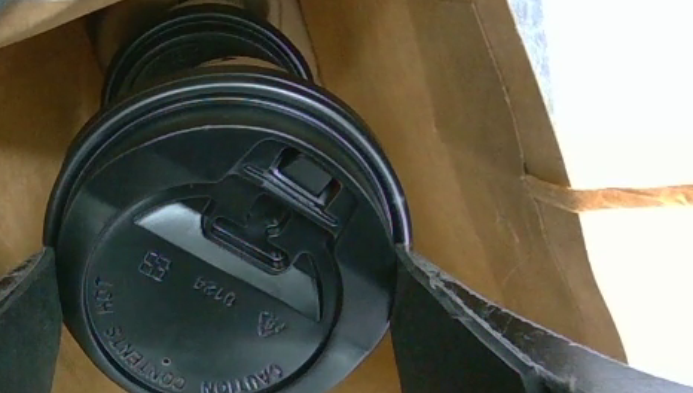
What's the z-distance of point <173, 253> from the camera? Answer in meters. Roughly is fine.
~0.14 meters

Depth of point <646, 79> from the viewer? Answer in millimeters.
~655 millimeters

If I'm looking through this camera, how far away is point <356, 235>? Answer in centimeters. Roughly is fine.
~14 centimeters

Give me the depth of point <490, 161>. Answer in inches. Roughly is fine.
~8 inches

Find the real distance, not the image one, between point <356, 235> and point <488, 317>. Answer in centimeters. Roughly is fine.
~4 centimeters

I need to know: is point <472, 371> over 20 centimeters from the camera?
no

